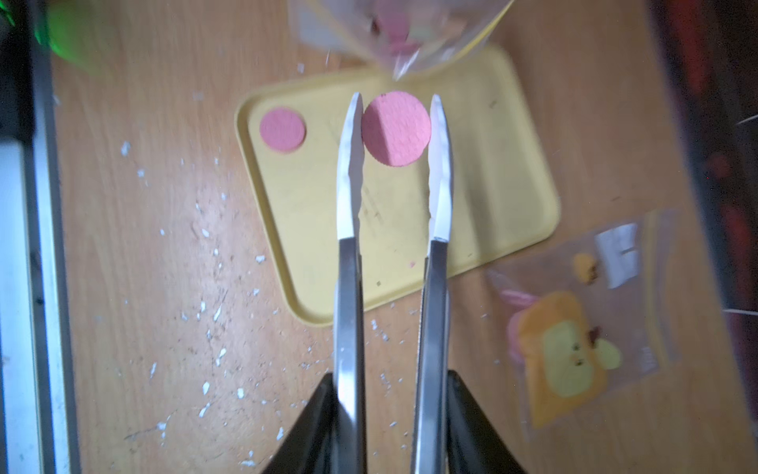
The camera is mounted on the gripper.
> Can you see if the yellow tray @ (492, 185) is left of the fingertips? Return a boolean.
false
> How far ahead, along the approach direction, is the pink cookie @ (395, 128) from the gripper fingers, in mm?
72 mm
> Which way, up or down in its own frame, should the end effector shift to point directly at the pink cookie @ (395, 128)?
up
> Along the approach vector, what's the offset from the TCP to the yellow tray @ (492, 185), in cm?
23.3 cm
